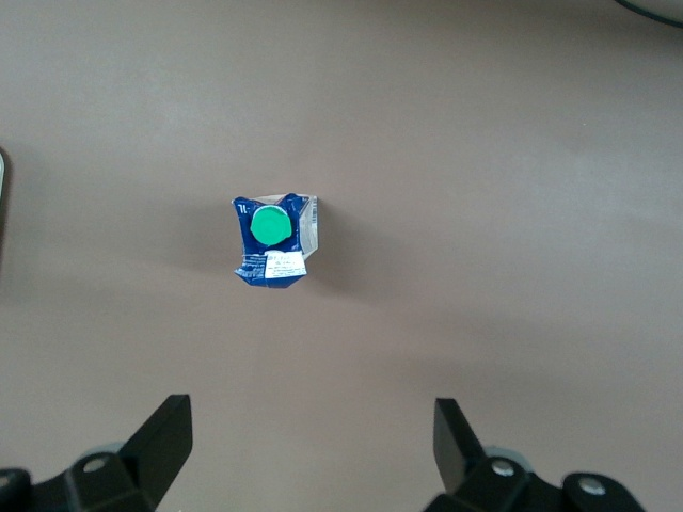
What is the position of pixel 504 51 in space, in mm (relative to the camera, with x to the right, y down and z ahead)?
(202, -260, 517)

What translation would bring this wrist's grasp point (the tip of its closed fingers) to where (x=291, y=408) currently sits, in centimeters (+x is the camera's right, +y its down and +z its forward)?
(-6.3, 15.1, 41.4)

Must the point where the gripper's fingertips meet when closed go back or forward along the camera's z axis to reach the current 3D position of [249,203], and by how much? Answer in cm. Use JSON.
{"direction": "forward", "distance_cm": 19.8}

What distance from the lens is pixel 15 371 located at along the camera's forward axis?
1.863 ft

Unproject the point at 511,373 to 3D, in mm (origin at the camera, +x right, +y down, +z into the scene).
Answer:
(234, 162, 574)

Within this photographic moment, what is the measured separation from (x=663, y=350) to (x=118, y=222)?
0.764 metres

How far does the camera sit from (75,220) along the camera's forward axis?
1.774 feet

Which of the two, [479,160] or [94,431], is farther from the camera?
[94,431]

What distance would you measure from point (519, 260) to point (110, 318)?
559 mm

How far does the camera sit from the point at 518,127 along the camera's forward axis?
53.0 cm

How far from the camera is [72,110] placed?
0.522 meters

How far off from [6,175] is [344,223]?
1.453ft

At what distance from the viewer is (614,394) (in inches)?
22.80

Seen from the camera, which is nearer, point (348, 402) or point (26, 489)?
point (26, 489)

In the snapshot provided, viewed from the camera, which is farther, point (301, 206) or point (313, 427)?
point (313, 427)

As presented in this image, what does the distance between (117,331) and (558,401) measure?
62.2cm

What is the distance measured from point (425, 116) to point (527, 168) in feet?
0.493

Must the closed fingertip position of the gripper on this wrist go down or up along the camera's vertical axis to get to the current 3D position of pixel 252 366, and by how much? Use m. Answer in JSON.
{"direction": "down", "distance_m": 0.090}

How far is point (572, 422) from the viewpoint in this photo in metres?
0.584

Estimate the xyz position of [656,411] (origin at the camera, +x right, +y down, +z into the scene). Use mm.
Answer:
(446, 219, 583)

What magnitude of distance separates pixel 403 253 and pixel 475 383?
0.692 ft

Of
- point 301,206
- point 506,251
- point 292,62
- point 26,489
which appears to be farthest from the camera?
point 506,251

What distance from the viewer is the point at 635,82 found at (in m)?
0.524

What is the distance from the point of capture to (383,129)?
52.8 centimetres

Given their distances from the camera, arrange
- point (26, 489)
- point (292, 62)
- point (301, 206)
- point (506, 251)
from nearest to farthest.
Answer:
point (26, 489), point (301, 206), point (292, 62), point (506, 251)

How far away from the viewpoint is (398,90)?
0.522 meters

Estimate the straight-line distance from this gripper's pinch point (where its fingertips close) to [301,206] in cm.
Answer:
23.5
